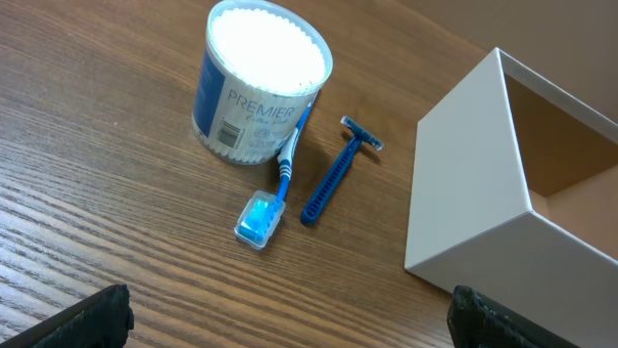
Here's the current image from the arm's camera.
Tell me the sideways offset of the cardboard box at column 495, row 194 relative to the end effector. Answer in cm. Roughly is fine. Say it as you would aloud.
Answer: Twelve centimetres right.
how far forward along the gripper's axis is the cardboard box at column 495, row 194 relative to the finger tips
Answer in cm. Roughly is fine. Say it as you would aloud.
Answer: Eleven centimetres.
